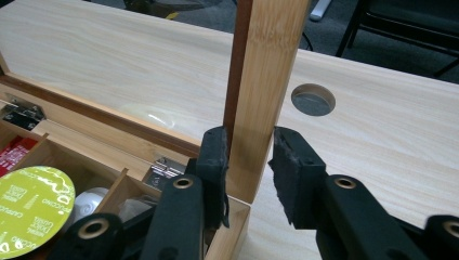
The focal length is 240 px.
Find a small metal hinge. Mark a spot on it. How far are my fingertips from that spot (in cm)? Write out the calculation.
Where the fingertips would meet: pixel (247, 143), depth: about 11.2 cm
Small metal hinge: pixel (23, 113), depth: about 17.7 cm
Ahead = object depth - fingertip depth = 17.7 - 11.2 = 6.5 cm
Right of the fingertips: about -16.5 cm
Down from the fingertips: about -1.9 cm
Straight-line distance = sqrt(ahead^2 + right^2 + down^2) = sqrt(6.5^2 + (-16.5)^2 + (-1.9)^2) = 17.8 cm
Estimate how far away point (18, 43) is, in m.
0.350
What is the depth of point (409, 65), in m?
1.191
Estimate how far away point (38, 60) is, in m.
0.328
